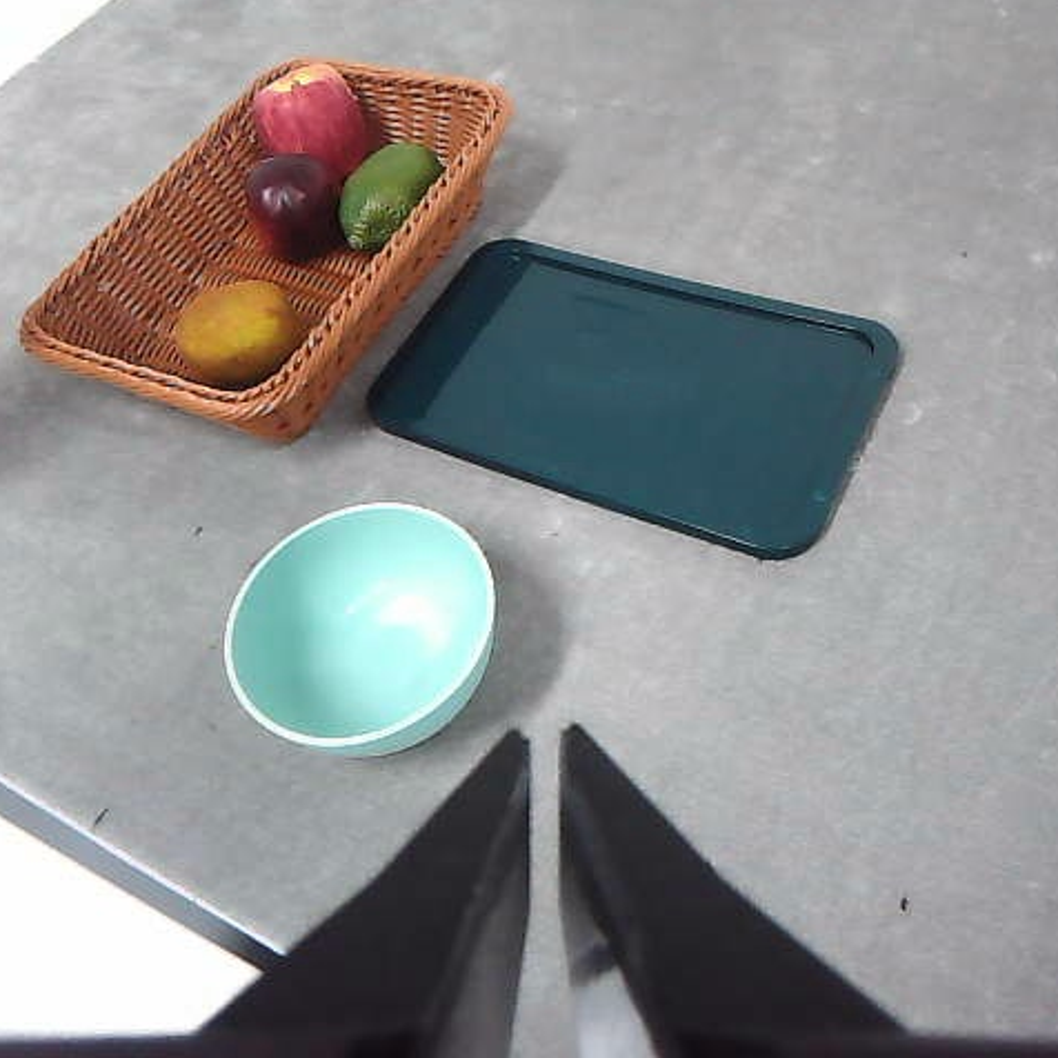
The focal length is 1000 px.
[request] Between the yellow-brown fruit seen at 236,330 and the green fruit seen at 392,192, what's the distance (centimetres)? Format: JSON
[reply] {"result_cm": 12.7}
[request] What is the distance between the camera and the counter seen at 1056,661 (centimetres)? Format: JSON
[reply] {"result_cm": 43.5}
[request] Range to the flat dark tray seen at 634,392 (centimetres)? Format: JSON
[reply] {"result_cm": 55.6}
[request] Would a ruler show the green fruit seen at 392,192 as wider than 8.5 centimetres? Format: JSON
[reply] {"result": false}
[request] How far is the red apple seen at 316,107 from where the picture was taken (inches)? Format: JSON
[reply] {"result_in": 25.0}
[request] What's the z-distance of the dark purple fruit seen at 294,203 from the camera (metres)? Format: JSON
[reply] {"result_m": 0.607}
